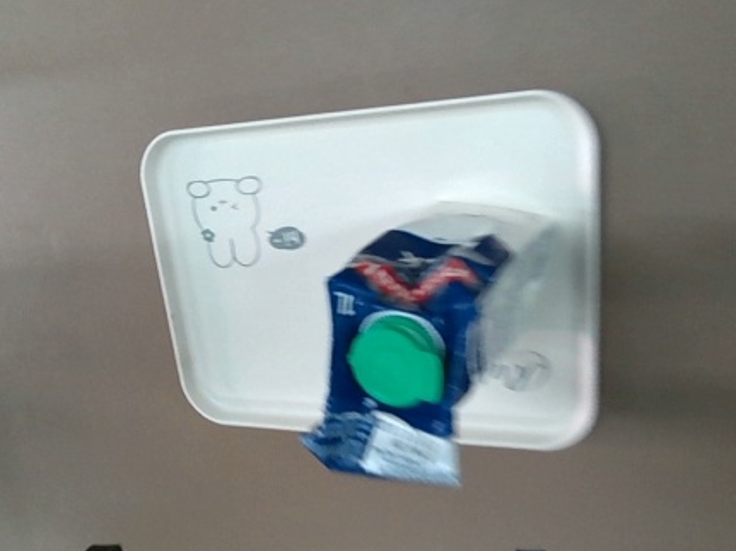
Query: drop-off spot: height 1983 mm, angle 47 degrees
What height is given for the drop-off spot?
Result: The drop-off spot's height is 1983 mm.
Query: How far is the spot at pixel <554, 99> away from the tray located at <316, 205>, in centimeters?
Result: about 16.4 cm
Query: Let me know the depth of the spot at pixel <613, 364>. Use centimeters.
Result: about 40.1 cm
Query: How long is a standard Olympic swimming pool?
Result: An Olympic swimming pool is 50 metres long.
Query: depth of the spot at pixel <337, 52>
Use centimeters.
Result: about 41.8 cm
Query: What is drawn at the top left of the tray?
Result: It's a simple line drawing of a cute cartoon animal.
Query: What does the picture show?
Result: A crumpled blue and white carton with a green cap lies on a white tray with a cartoon animal drawn on it.
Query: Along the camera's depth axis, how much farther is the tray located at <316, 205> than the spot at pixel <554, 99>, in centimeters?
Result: about 7.3 cm
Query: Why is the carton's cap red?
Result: The cap isn't red; it's green.
